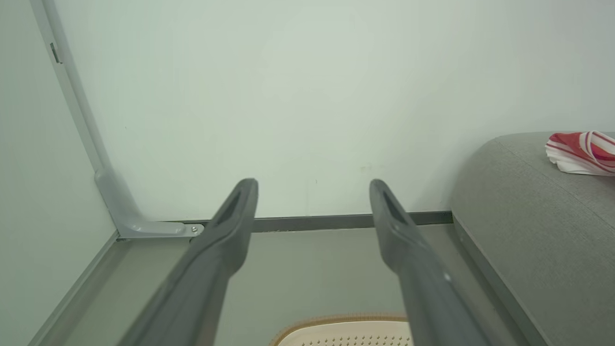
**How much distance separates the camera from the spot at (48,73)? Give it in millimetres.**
489mm.

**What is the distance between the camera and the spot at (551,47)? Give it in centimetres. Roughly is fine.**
58cm.

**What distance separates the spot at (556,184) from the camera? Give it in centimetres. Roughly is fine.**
48cm.

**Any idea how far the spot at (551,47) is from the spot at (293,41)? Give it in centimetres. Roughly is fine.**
56cm.

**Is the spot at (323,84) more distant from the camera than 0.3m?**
Yep.

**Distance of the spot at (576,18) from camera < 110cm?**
Yep.

